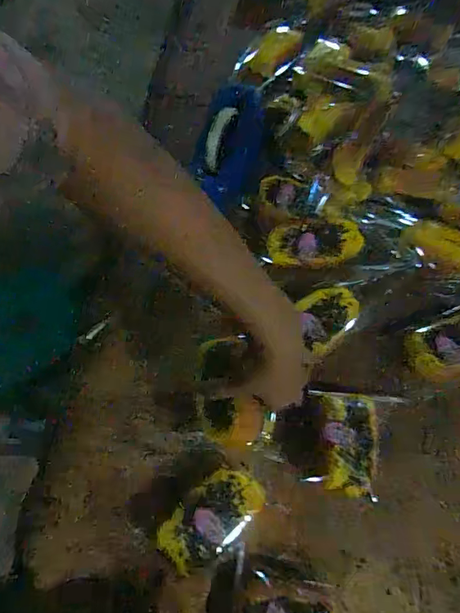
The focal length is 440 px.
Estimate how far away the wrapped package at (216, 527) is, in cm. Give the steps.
Opposite edges: (250, 473), (170, 562)
Physical span ≈ 13.1 cm
Apparent span = √((250 - 170)² + (562 - 473)²) = 120 px
Distance from the camera = focal length · physical span / apparent span = 440 · 13.1 / 120 = 48.0 cm
